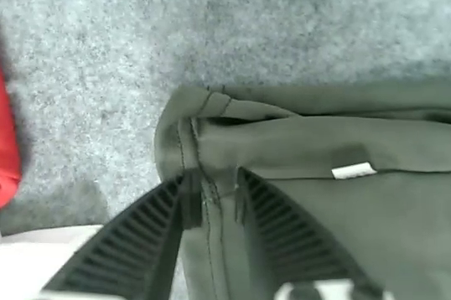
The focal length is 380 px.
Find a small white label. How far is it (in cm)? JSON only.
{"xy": [352, 170], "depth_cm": 16.0}
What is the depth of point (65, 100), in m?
0.18
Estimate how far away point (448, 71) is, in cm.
17.5
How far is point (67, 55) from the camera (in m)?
0.17
